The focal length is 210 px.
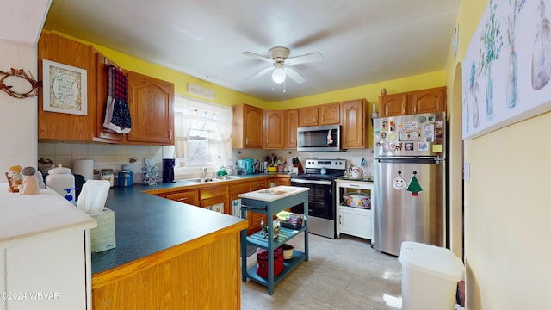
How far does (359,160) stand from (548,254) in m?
3.14

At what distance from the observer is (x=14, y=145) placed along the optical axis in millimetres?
1329

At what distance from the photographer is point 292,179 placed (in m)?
3.51

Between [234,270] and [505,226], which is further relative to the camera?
[234,270]

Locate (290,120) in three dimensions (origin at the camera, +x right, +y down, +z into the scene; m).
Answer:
(0.28, -0.64, 3.98)

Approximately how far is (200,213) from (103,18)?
1.85 meters

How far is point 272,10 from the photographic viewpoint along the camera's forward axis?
5.53ft

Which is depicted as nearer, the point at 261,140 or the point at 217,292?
the point at 217,292

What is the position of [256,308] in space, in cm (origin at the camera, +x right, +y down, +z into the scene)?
(-15, 125, 173)

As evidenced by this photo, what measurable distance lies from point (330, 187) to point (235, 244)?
7.55ft

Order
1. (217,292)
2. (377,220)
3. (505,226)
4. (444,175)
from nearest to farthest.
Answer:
(505,226)
(217,292)
(444,175)
(377,220)

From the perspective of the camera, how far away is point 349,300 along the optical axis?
182cm

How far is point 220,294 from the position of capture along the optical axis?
102cm

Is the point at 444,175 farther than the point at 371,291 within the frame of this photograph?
Yes

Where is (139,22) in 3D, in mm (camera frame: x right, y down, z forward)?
(-1184, -1147, 1845)

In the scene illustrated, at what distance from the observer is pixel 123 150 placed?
2.54m

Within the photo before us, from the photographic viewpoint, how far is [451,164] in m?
2.11

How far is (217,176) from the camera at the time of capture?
3471mm

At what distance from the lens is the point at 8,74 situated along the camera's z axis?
51.6 inches

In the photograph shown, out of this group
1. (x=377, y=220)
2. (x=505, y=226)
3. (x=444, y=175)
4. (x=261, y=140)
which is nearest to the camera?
(x=505, y=226)

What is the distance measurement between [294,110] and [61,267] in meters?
3.70

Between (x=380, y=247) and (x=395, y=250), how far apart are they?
0.54ft

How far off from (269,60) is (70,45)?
5.37 feet
